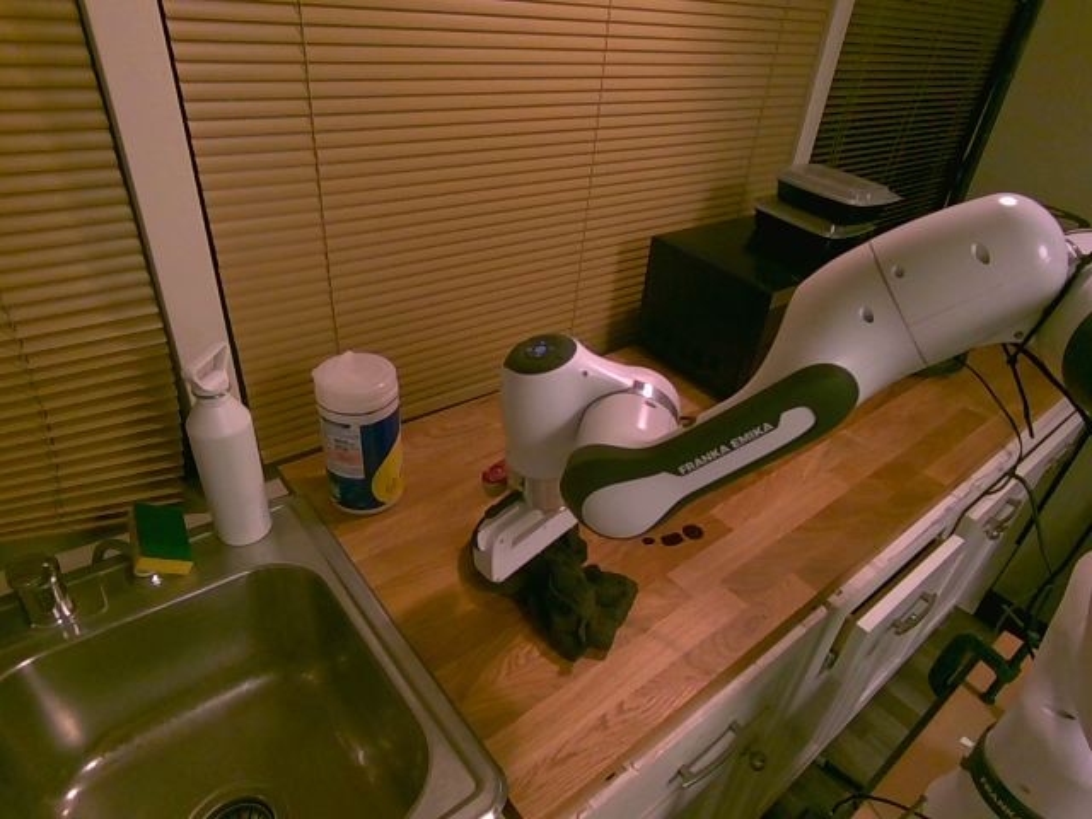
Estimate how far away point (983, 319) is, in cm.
48.7
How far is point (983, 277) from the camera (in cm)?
47.2
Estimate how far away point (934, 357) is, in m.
0.517
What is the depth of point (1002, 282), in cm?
47.0
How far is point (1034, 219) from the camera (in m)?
0.464
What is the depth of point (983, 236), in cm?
47.2
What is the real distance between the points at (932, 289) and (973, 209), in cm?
6.5
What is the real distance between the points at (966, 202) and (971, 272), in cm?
6.2
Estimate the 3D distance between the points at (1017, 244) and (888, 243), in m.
0.081
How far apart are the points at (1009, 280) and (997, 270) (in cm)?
1.1
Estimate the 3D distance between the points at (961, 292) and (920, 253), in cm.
4.0
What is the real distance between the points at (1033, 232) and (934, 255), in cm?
5.9
